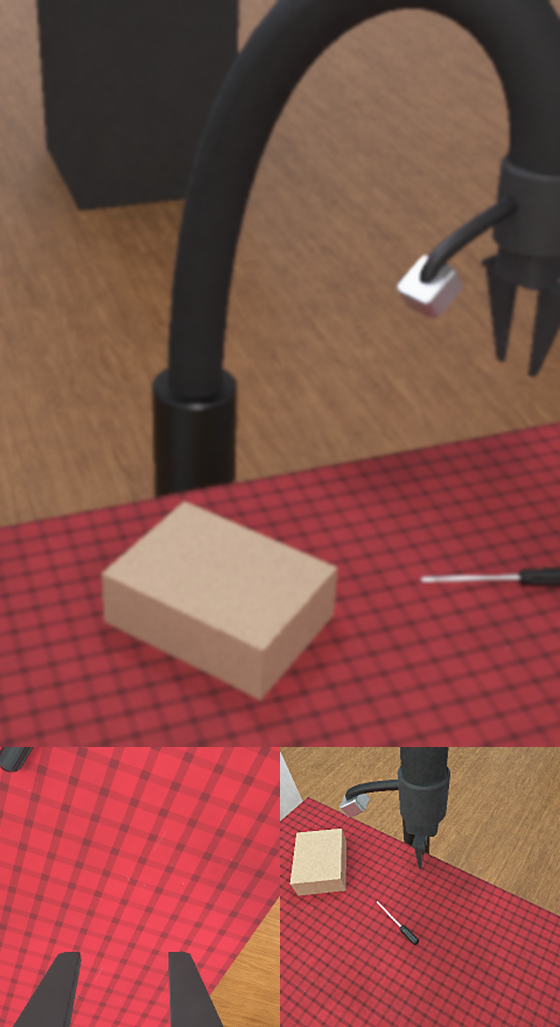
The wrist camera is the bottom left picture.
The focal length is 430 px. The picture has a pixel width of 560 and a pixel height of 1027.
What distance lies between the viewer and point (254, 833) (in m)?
0.31

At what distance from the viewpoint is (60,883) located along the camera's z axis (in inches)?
13.63

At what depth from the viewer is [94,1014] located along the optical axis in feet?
1.47

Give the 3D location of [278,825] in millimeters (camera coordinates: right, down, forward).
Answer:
(100, -44, 302)

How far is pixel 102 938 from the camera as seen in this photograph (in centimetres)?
38.1

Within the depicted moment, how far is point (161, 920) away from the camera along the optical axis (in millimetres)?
364

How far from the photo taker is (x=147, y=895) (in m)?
0.35

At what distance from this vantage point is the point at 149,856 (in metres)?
0.33

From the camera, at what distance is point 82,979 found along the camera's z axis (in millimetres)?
415

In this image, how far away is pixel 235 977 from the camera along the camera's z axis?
130.1 cm
